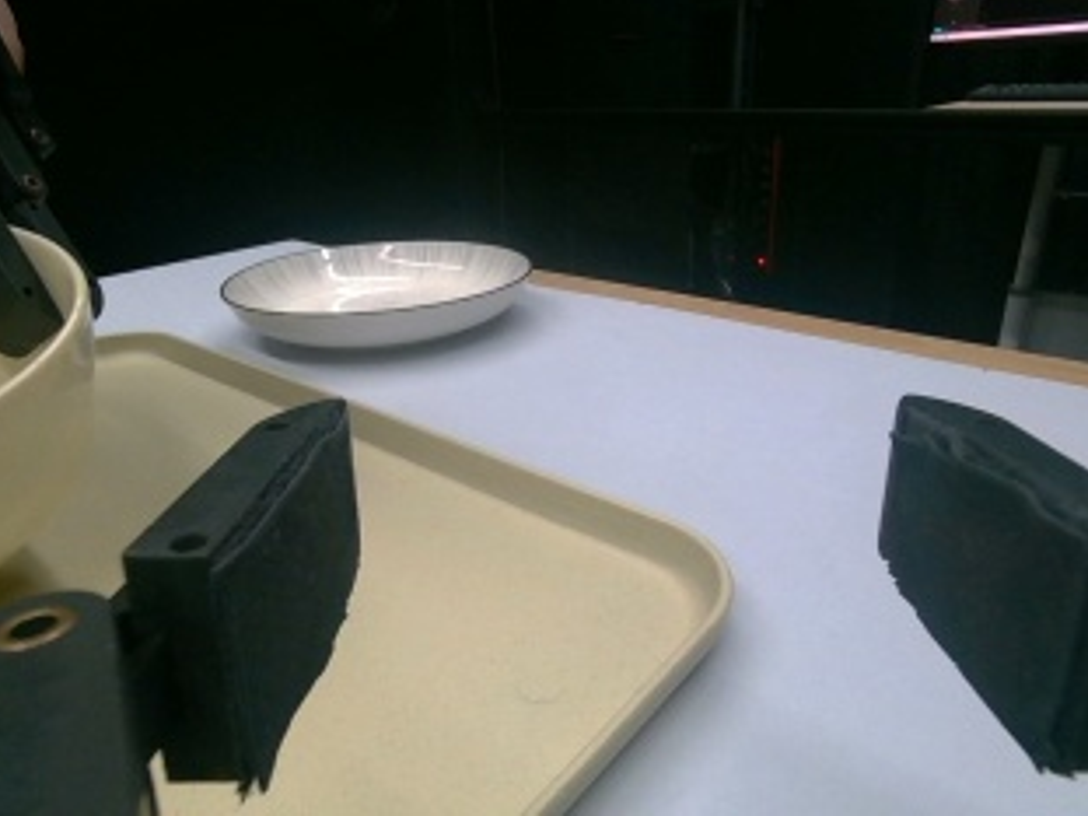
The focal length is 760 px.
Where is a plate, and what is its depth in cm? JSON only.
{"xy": [376, 292], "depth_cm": 50.7}
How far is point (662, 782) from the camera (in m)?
0.156
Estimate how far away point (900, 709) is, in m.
0.172
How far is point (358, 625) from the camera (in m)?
0.200
